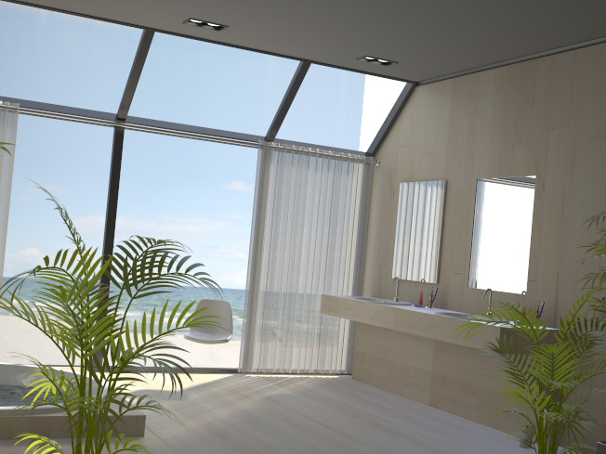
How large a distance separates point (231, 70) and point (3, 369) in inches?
499

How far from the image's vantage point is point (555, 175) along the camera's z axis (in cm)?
584

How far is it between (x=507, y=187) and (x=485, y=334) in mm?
1298

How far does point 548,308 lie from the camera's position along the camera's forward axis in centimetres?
578

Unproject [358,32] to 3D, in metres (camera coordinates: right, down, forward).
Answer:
(0.40, -1.40, 5.92)

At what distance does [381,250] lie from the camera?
25.3ft

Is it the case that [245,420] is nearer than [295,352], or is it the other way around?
[245,420]

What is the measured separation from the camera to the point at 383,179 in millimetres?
7791

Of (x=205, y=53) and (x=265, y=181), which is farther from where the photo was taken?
(x=205, y=53)

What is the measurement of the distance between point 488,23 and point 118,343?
11.5 feet

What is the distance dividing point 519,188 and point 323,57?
191 cm

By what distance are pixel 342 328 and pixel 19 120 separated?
10.9 m

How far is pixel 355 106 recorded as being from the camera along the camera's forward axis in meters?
18.1

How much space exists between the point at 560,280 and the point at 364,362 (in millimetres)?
2360

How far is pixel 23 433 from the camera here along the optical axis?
4427 millimetres

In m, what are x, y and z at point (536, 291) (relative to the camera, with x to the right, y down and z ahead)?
(1.66, 0.46, 5.90)

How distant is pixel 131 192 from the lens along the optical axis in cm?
1711

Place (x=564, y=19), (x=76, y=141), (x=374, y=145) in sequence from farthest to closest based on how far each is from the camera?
(x=76, y=141)
(x=374, y=145)
(x=564, y=19)

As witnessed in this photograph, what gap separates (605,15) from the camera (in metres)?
5.09

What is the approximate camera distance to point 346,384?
24.0 feet

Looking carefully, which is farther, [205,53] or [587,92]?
[205,53]

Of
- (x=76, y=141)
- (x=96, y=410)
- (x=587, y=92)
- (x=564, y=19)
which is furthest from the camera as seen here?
(x=76, y=141)

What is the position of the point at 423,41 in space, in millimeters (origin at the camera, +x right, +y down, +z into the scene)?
(876, -1355, 6026)
